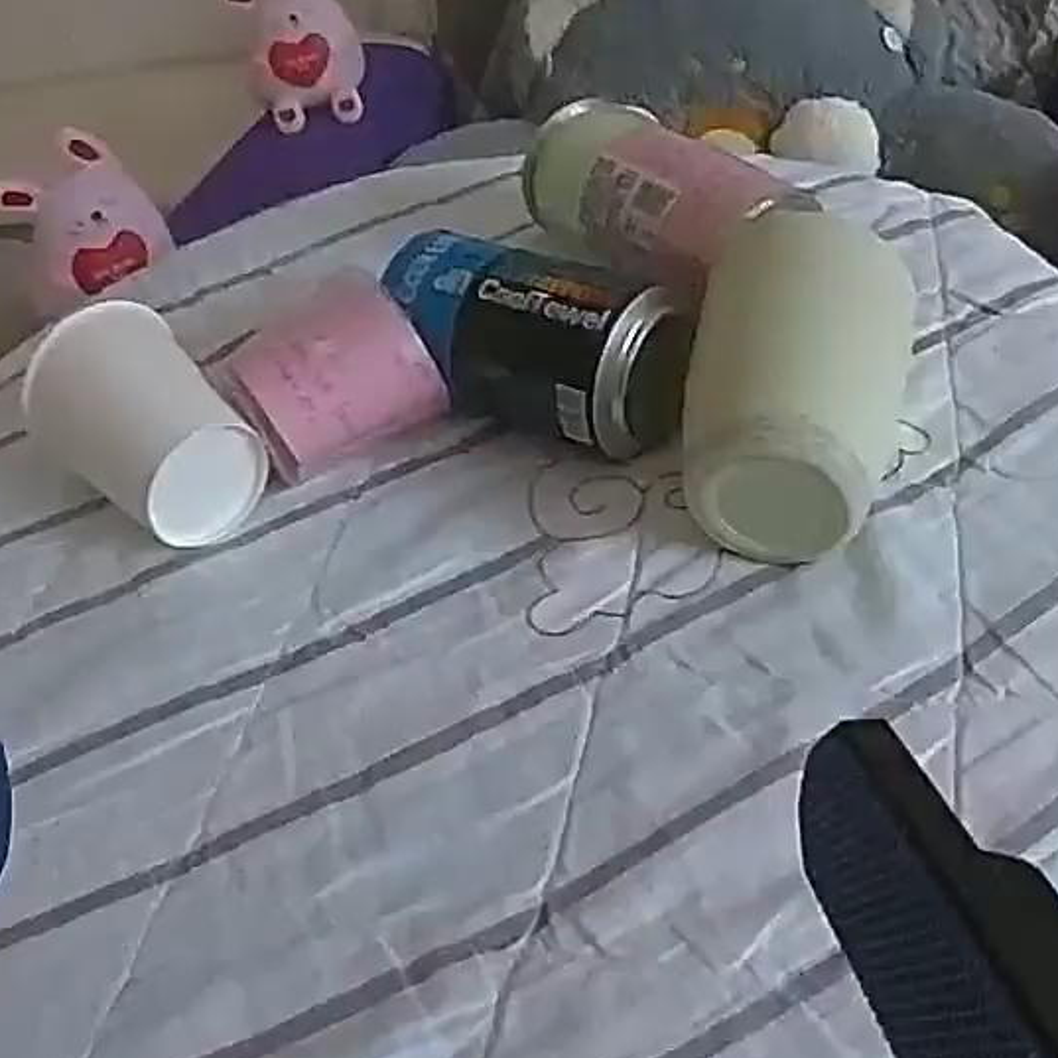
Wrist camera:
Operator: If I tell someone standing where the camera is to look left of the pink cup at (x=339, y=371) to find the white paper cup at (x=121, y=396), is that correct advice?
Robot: yes
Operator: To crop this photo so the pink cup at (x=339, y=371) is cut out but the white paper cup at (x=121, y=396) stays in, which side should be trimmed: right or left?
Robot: right
